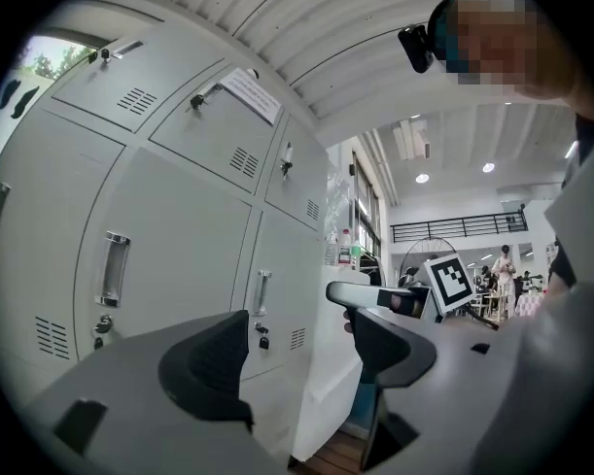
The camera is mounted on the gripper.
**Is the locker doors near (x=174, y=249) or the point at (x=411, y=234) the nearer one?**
locker doors near (x=174, y=249)

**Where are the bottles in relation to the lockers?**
The bottles are on a white surface next to the lockers, near the window.

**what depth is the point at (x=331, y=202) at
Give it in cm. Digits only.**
81

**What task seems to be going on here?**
Using a hand-held gripper at the lockers

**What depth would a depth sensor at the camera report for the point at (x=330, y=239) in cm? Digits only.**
65

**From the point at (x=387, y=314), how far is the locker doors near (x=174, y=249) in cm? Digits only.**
30

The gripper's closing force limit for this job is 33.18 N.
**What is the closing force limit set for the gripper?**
33.18 N

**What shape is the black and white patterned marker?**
The marker is square.

